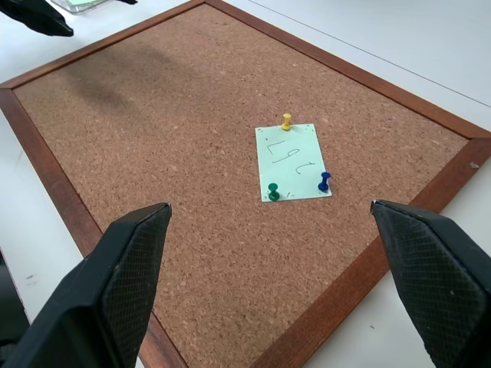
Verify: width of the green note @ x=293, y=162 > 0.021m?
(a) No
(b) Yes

b

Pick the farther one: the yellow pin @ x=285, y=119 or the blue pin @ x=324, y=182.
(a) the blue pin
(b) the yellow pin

b

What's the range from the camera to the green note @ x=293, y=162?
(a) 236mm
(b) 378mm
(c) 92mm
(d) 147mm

a

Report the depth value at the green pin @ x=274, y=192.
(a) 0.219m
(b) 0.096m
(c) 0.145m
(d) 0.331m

a

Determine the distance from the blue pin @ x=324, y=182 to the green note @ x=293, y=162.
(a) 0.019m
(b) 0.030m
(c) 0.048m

b

